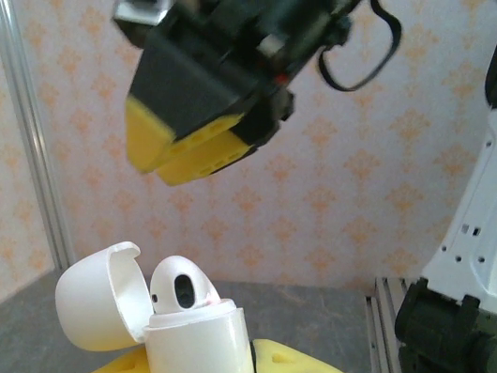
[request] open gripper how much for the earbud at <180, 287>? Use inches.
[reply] 0.5 in
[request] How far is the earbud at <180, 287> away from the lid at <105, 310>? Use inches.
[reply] 0.6 in
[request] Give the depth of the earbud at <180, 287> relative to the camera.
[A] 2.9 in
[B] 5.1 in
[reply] A
